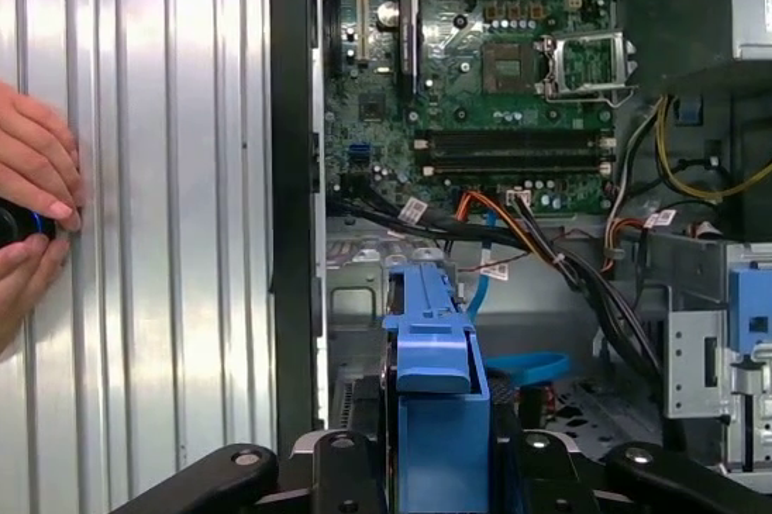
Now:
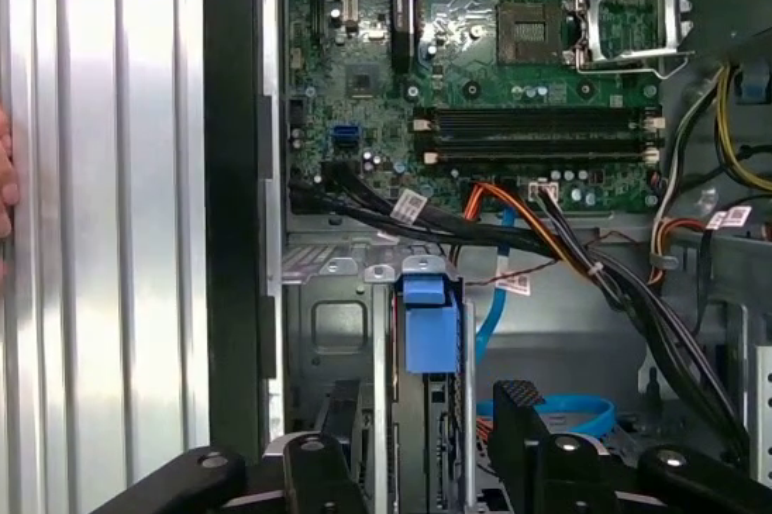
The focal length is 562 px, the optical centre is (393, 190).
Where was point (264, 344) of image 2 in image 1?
[314, 312]
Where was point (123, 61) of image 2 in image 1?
[172, 89]
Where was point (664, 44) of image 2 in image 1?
[615, 79]
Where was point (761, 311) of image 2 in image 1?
[680, 290]
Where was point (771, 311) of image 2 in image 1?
[685, 289]
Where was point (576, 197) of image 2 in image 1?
[545, 202]
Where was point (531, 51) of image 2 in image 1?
[509, 83]
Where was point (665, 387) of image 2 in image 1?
[613, 354]
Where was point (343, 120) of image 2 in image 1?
[356, 139]
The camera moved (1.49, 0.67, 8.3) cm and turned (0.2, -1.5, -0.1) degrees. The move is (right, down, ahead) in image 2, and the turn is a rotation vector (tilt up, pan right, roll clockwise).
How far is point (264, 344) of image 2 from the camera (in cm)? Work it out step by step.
Same point in image 1: (314, 312)
Lens distortion: small
Corrected for the turn = (314, 312) rotated by (-0.2, 1.5, 0.1) degrees = (329, 314)
Parallax in x = 329 - 264 = 65 px
Pixels from centre = 329 - 393 = -64 px
Depth = (focal length * move right - pixels from centre * move ahead) / parallax = (562 * 1.49 - (-64) * 8.3) / 65 = (837.38 - (-531.2)) / 65 = 1368.58 / 65 = 21.1 cm
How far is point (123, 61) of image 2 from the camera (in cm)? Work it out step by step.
Same point in image 1: (172, 89)
Lens distortion: small
Corrected for the turn = (172, 89) rotated by (-0.2, 1.5, 0.1) degrees = (189, 92)
Parallax in x = 189 - 123 = 66 px
Pixels from centre = 189 - 393 = -204 px
Depth = (focal length * move right - pixels from centre * move ahead) / parallax = (562 * 1.49 - (-204) * 8.3) / 66 = (837.38 - (-1693.2)) / 66 = 2530.58 / 66 = 38.3 cm
